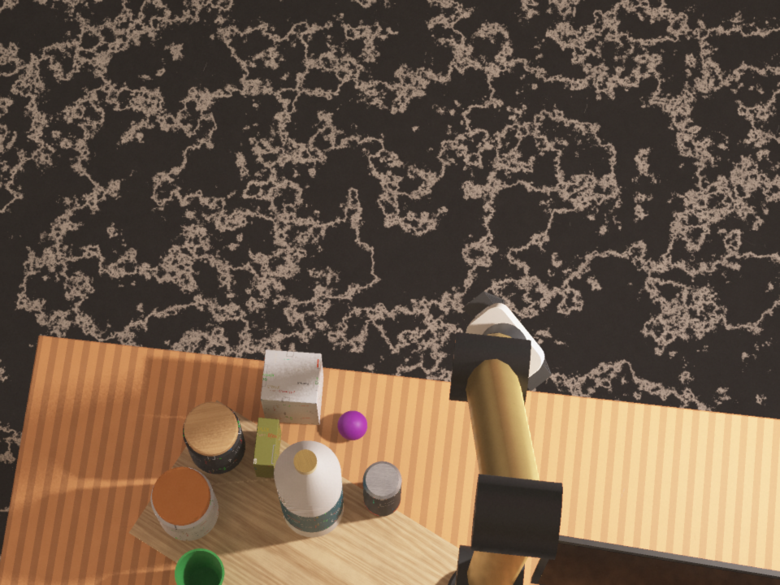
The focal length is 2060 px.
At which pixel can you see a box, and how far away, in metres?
(266, 447), 2.862 metres

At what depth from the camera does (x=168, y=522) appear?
2.803 m

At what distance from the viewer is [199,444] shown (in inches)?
111.19

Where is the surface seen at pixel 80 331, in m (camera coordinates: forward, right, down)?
(3.936, -0.592, 0.075)

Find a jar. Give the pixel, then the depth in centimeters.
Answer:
(184,504), 280.6 centimeters

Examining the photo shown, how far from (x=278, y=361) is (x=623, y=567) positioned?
1.918ft

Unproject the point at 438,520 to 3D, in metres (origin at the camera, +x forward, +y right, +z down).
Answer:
(2.925, 0.069, 0.323)

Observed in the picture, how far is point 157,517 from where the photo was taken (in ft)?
9.285

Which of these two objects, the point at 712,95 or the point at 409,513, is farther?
the point at 712,95

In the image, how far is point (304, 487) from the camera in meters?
2.665

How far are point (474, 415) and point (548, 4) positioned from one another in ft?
6.658

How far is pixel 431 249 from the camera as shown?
156.95 inches

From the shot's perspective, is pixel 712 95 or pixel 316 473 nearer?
pixel 316 473

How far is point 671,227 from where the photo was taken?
400.2 centimetres

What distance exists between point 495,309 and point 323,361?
4.798 feet

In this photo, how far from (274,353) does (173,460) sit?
0.770 feet

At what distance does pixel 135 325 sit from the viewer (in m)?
3.940

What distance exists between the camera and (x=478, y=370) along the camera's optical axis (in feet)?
7.572
